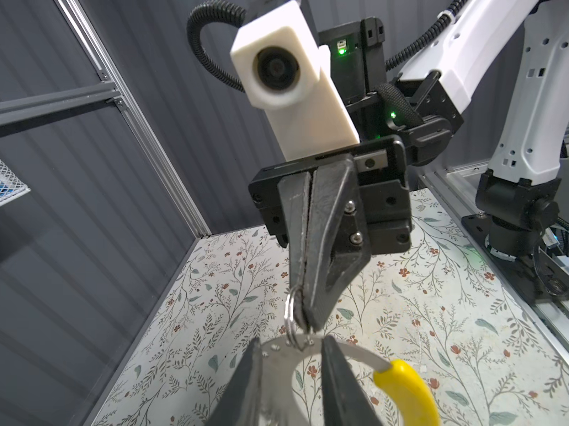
What is the distance between the camera and the spot at (124, 25), in inches? Number only. 22.6
Which is further into the scene, the spot at (183, 374) or the spot at (402, 226)? spot at (183, 374)
Of the spot at (310, 340) and the spot at (47, 19), which one is farther from the camera? spot at (47, 19)
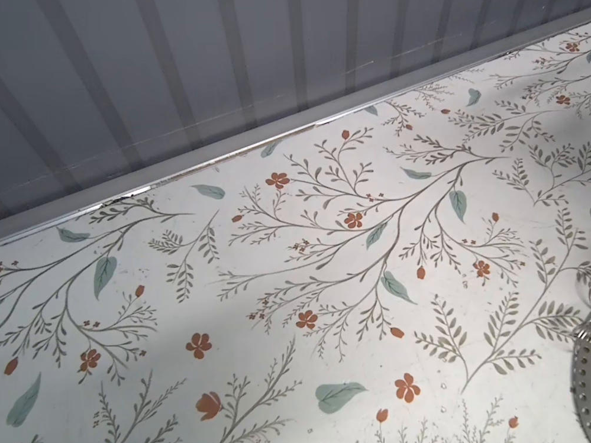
What is the distance between the camera and the spot at (395, 220), in inches? Number only. 12.6
Which is further into the scene, the spot at (113, 432) or the spot at (481, 239)? spot at (481, 239)
Of the spot at (543, 212) and the spot at (129, 439), which one is farther from the camera? spot at (543, 212)
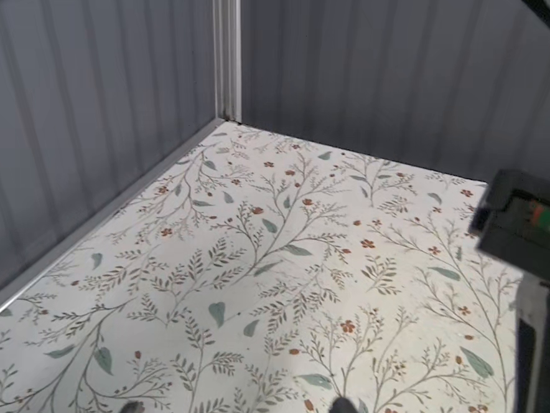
What is the distance between the camera and the spot at (247, 75), in inches? Number only. 32.0
Which is further into the scene, the spot at (353, 237) or the spot at (342, 19)? spot at (342, 19)
Of the spot at (280, 181) and the spot at (325, 299), which one is farther from the camera? spot at (280, 181)
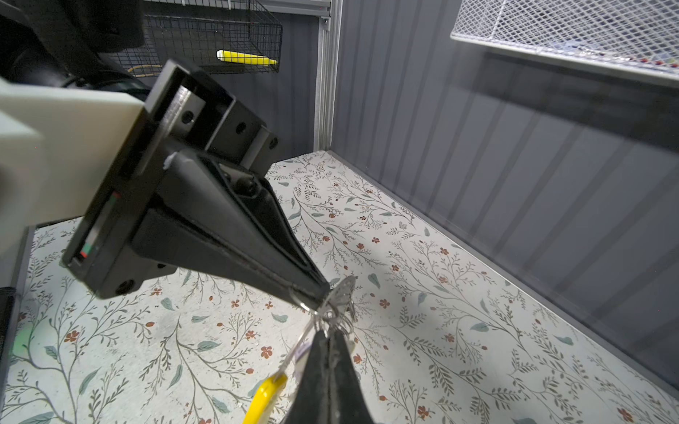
What is the distance between the camera and the spot at (565, 282), in inches? Number only. 18.3
Which is further into the scene, the spot at (71, 143) or the spot at (360, 120)? spot at (360, 120)
Of the spot at (588, 351) and the spot at (89, 344), which one is farther from the camera? spot at (588, 351)
